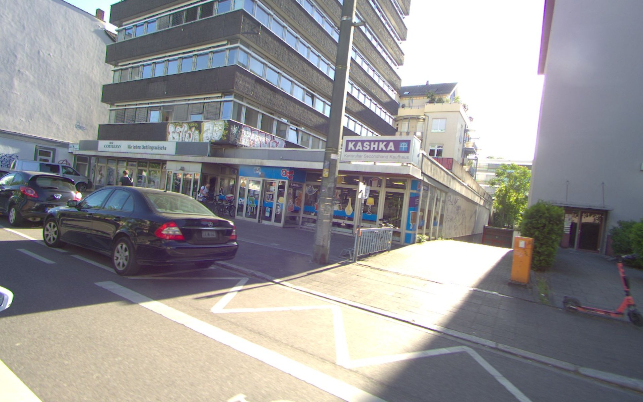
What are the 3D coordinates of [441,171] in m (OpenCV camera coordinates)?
(6.08, -1.93, 16.91)

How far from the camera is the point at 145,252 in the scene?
5.25 metres

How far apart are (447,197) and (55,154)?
32.9 metres

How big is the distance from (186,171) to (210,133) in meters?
2.57

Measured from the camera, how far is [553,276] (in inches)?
383

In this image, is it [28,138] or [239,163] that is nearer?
[239,163]

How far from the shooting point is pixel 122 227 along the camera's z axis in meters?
5.54

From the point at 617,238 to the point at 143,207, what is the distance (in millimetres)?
18931

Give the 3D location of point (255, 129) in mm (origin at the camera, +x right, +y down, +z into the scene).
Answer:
(-4759, -5443, 23336)

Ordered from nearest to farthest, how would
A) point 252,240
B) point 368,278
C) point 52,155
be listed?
point 368,278 < point 252,240 < point 52,155

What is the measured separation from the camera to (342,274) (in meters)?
8.04

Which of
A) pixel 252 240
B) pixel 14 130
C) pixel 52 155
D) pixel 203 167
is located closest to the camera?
pixel 252 240

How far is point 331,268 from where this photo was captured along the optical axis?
863cm

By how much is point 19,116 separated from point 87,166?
616 cm

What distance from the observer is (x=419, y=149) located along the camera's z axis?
13.1m

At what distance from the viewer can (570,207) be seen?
727 inches

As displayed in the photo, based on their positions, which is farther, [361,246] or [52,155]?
[52,155]

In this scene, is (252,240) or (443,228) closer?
(252,240)

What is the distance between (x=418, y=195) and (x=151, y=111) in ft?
64.0

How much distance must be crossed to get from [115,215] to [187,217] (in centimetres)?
134

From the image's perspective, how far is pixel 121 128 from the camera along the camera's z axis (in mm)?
24295

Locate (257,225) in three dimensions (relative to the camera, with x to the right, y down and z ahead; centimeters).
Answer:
(-322, 72, 1633)

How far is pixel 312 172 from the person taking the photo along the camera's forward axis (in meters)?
15.5
